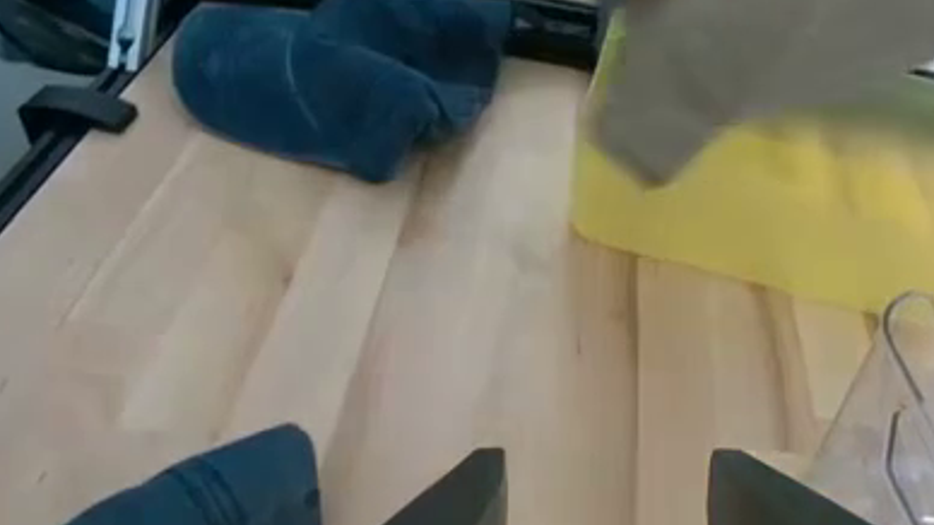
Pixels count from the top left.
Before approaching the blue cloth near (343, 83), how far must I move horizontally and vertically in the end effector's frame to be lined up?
Left: 13.1cm and up: 4.0cm
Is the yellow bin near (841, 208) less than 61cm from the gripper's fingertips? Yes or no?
Yes
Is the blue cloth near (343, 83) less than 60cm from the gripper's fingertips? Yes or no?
Yes
